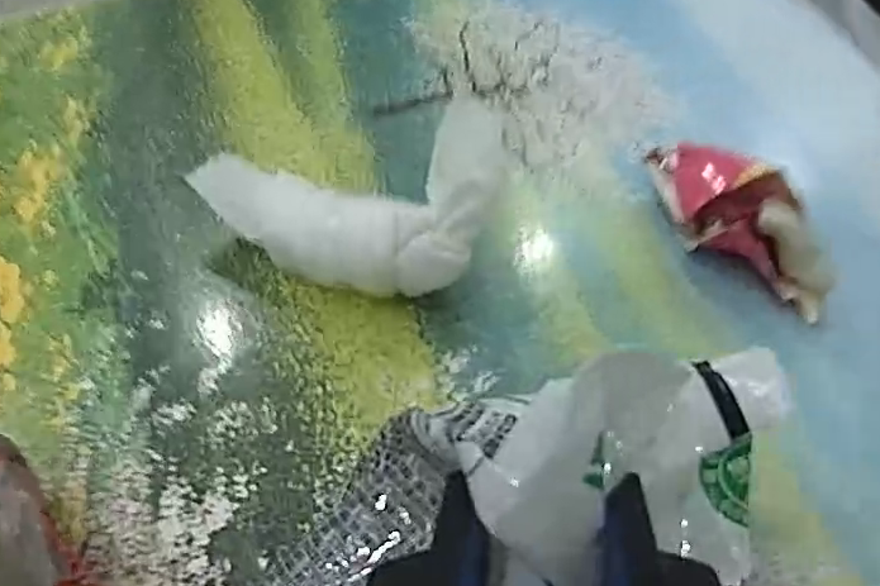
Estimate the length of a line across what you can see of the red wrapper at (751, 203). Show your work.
Actual size ≈ 3.2 cm
Edge pixels: (721, 256), (774, 167)
Size in the image = √((774 - 721)² + (256 - 167)²) = 104 px
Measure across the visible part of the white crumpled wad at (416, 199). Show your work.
Actual size ≈ 7.3 cm
Edge pixels: (249, 243), (509, 176)
Size in the image = √((509 - 249)² + (243 - 176)²) = 268 px
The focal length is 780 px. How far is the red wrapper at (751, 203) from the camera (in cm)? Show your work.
Depth = focal length × actual size / size in the image = 780 × 3.2 / 104 = 24.0 cm
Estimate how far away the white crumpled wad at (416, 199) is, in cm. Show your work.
Depth = focal length × actual size / size in the image = 780 × 7.3 / 268 = 21.2 cm
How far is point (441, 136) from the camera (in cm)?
20.8
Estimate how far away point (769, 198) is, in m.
0.23
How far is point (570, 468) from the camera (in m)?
0.12
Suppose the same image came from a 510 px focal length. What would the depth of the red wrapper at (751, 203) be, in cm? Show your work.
Depth = focal length × actual size / size in the image = 510 × 3.2 / 104 = 15.7 cm
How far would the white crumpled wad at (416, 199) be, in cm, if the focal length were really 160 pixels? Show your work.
Depth = focal length × actual size / size in the image = 160 × 7.3 / 268 = 4.4 cm
